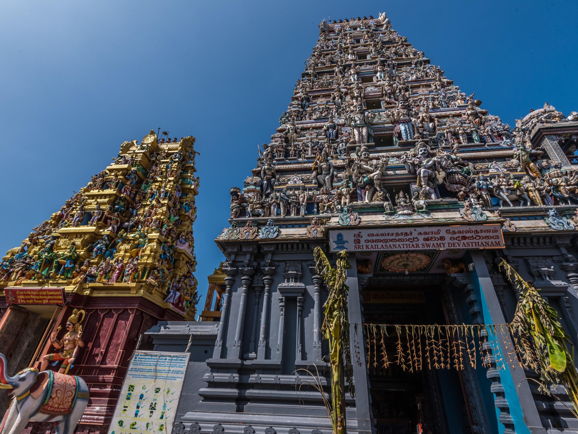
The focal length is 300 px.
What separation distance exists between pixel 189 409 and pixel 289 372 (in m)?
3.04

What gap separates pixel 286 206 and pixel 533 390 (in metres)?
8.94

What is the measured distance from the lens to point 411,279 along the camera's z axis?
34.1ft

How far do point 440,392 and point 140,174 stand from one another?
18.8m

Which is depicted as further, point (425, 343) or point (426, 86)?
point (426, 86)

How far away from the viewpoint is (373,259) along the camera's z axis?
372 inches

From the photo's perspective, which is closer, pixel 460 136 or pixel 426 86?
pixel 460 136

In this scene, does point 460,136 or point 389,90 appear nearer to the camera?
point 460,136

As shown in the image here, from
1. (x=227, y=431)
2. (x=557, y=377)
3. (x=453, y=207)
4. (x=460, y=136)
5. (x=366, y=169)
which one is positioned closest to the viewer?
(x=557, y=377)

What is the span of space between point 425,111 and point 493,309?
35.9 ft

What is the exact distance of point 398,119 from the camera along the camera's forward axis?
14.8 m

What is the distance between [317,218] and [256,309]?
142 inches

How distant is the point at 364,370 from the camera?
7362 millimetres

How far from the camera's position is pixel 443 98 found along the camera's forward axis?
1660 cm

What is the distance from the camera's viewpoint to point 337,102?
1788cm

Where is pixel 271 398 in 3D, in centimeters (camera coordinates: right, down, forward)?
(-46, 479, 802)

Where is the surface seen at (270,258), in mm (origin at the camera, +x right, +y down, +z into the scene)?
(-634, 1403, 10191)

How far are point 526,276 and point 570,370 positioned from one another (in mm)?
4501

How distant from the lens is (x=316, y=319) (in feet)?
29.4

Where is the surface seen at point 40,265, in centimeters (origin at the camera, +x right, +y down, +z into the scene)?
(-1120, 220, 1385)

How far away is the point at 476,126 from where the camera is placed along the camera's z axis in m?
14.2

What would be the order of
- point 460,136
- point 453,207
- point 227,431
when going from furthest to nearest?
point 460,136
point 453,207
point 227,431

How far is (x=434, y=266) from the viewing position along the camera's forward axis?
969 cm
